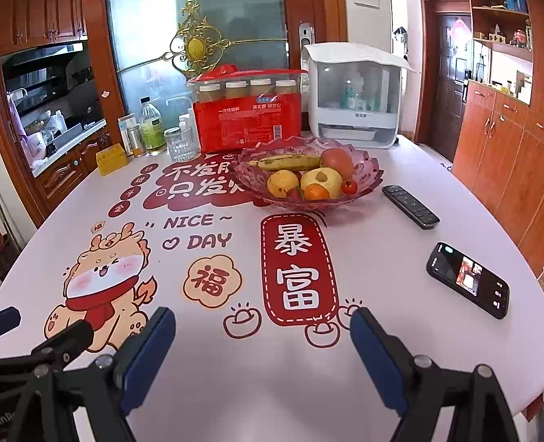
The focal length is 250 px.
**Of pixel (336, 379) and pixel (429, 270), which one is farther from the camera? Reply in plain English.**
Comparing how far pixel (429, 270) and pixel (336, 379) are from the camera, the farther is pixel (429, 270).

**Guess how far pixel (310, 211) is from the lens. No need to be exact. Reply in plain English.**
Pixel (310, 211) is at a depth of 433 millimetres.

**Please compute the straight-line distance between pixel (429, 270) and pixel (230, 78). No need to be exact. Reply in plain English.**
The distance of pixel (429, 270) from pixel (230, 78) is about 626 millimetres.

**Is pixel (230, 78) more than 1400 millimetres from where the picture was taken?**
no

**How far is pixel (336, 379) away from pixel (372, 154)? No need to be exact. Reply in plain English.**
distance from pixel (336, 379) to pixel (372, 154) is roughly 594 millimetres

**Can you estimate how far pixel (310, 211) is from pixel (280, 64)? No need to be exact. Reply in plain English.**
Measured in 3D, the distance from pixel (280, 64) to pixel (310, 211) is 575 millimetres.

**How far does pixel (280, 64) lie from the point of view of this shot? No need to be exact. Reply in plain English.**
The camera depth at pixel (280, 64) is 704 millimetres.

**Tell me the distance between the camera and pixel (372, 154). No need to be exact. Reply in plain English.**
From the viewpoint of this photo, pixel (372, 154) is 638 millimetres away.

